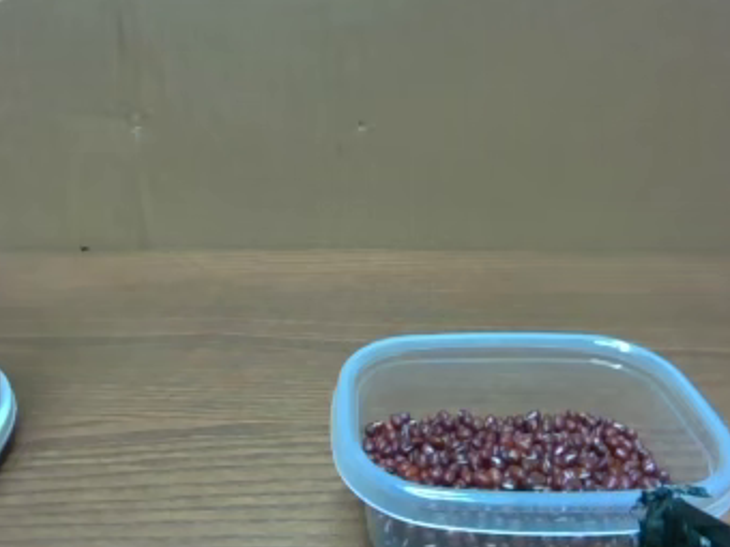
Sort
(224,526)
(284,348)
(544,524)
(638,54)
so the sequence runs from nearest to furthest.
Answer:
(544,524), (224,526), (284,348), (638,54)

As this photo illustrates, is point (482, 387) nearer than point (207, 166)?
Yes

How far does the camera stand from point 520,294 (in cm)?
55.9

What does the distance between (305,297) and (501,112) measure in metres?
0.221

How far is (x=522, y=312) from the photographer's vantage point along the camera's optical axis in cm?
53.3

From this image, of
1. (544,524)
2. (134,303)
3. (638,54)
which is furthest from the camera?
(638,54)

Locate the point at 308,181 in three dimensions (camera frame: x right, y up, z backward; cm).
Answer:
(-5.1, 8.0, -60.4)

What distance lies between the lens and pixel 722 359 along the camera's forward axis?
1.583 feet

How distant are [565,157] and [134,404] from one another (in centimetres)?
40.1

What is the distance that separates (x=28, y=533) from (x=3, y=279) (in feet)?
1.000

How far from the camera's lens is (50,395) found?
1.376 feet

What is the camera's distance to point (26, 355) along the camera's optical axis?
0.461 m

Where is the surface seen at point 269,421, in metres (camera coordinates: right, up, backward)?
(-0.057, -0.087, -0.406)

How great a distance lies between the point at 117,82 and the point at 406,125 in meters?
0.243

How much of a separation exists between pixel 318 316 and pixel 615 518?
0.969 ft

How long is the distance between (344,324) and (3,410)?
0.773 feet

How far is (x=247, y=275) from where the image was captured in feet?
1.890

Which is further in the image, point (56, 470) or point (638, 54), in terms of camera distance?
point (638, 54)

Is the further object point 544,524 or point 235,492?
point 235,492

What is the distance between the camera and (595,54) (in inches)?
22.32

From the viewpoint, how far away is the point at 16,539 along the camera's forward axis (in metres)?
0.318

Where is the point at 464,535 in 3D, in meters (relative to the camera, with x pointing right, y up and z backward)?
(0.036, -0.098, -0.263)

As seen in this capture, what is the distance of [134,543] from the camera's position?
32.0 centimetres
